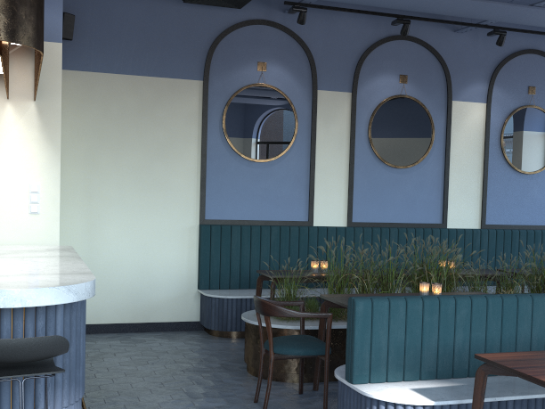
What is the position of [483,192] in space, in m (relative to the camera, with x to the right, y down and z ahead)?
(2.58, -0.14, 9.56)

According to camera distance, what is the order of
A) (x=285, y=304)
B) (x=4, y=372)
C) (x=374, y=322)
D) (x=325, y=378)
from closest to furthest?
(x=4, y=372) < (x=374, y=322) < (x=325, y=378) < (x=285, y=304)

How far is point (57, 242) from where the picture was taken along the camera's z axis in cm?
657

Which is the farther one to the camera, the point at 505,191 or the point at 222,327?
the point at 505,191

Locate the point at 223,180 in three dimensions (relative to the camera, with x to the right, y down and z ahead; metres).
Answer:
(-0.52, -0.26, 8.61)

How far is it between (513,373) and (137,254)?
522cm

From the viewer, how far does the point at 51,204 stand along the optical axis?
21.5 ft

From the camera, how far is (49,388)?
377 centimetres

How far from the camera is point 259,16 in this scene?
868 centimetres

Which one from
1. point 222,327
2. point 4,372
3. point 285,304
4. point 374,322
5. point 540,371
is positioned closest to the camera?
point 4,372

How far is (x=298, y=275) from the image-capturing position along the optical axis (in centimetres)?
737

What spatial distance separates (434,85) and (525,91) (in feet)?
4.22

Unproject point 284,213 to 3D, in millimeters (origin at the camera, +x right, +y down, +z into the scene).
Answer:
(136, 101, 8826)

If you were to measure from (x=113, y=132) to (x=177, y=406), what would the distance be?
358 centimetres

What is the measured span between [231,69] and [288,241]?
197 centimetres

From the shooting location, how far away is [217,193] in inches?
338

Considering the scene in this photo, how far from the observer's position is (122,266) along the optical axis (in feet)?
27.3

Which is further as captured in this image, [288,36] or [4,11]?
[288,36]

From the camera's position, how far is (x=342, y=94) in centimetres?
899

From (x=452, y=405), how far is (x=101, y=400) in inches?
105

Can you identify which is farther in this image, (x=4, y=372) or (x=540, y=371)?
(x=540, y=371)

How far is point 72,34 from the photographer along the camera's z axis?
7.98 meters

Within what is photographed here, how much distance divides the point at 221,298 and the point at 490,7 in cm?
399
